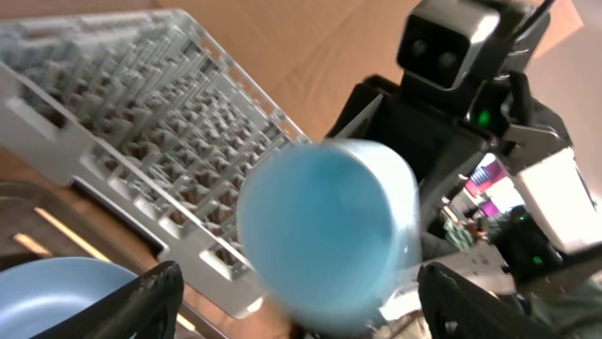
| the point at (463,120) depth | 203 mm |
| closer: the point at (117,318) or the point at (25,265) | the point at (117,318) |
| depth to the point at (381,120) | 223 mm |
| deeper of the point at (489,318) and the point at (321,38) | the point at (321,38) |
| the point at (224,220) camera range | 548 mm |
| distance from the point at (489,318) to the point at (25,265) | 369 mm |
